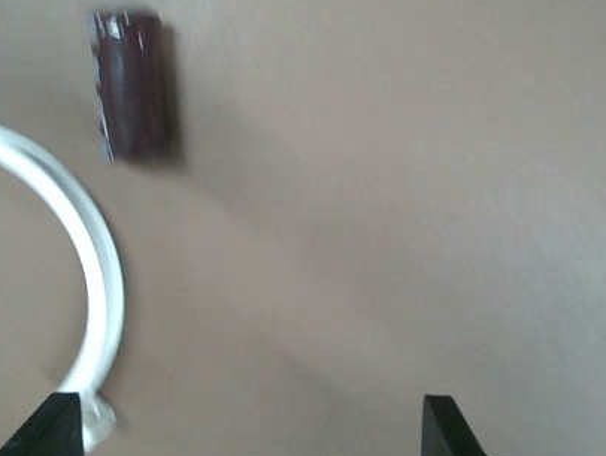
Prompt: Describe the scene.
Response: A plain brownish surface fills most of the view, with soft shadows and a paler sheen toward the right. A dark maroon cylinder-like object lies near the top left, and a curved white piece enters from the left edge. Two black gripper tips show at the bottom.

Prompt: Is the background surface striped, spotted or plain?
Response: Plain

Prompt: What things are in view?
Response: A dark maroon cylinder-like object, part of a white ring-shaped object and two black gripper tips are in view on a brownish surface.

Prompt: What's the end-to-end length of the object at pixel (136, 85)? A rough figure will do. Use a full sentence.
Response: The longest measurement of the object at pixel (136, 85) is around 6 centimeters.

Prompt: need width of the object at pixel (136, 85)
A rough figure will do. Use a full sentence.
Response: The span of the object at pixel (136, 85) from edge to edge is 3 centimeters.

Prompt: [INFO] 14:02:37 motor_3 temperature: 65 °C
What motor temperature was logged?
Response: 65 °C

